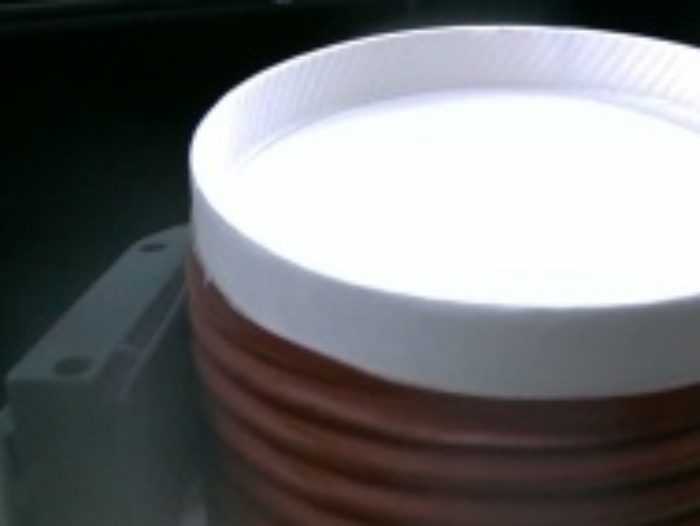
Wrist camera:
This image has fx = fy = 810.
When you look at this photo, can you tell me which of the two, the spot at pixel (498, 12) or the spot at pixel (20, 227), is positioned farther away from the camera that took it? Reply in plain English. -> Given the spot at pixel (498, 12) and the spot at pixel (20, 227), the farther one from the lens is the spot at pixel (498, 12).
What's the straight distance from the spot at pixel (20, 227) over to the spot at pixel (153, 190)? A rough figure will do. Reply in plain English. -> From the spot at pixel (20, 227) to the spot at pixel (153, 190) it is 0.2 m.
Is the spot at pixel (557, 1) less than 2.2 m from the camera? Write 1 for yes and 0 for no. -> 1
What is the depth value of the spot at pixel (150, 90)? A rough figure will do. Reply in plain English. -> Looking through the camera, the spot at pixel (150, 90) is about 1.2 m away.
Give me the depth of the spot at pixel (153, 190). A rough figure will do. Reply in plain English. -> Measured from the camera, the spot at pixel (153, 190) is 1.3 m away.
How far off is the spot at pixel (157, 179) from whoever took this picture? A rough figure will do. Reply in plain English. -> The camera is separated from the spot at pixel (157, 179) by 1.3 m.
